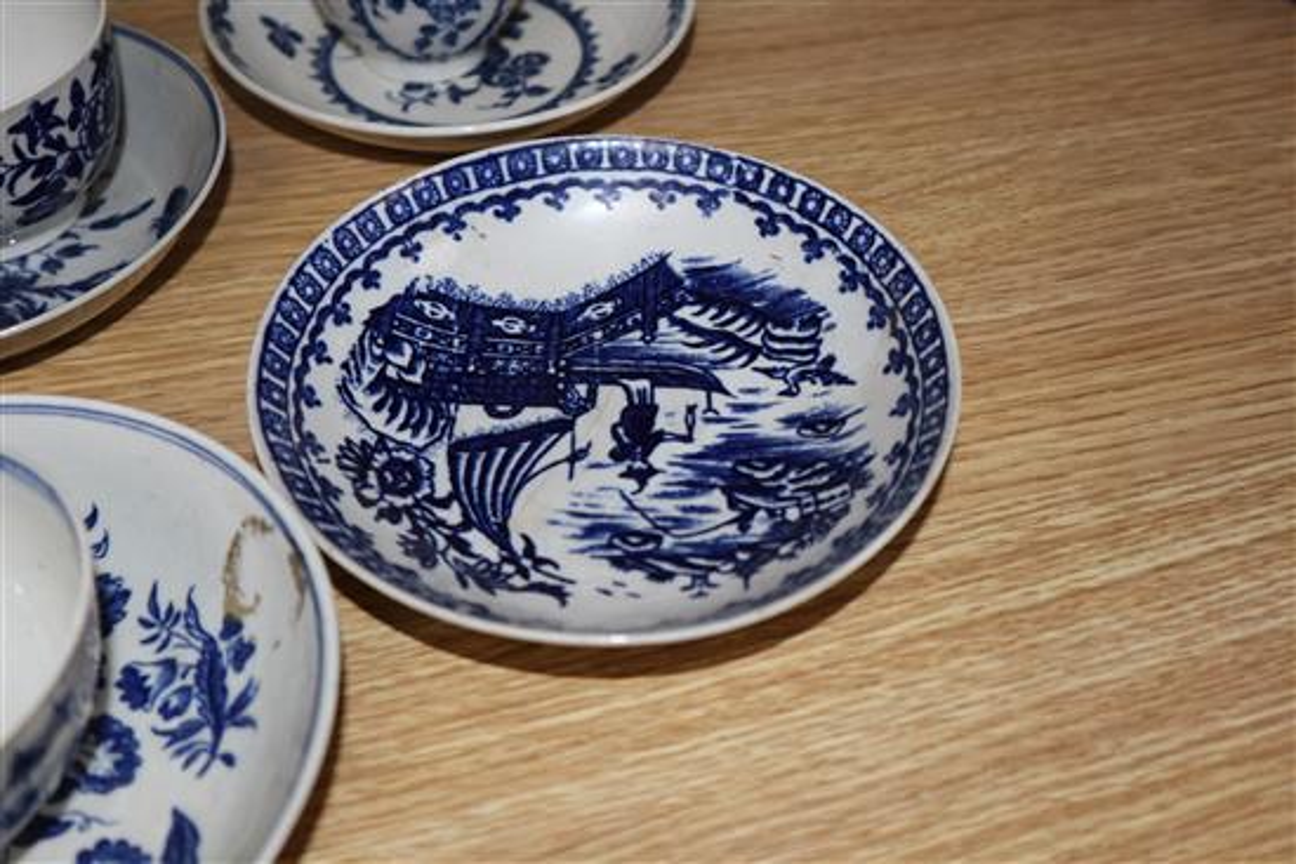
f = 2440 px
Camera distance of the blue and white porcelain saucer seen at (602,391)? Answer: ~17.3 inches
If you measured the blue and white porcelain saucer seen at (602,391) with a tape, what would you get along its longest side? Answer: ~4.9 inches
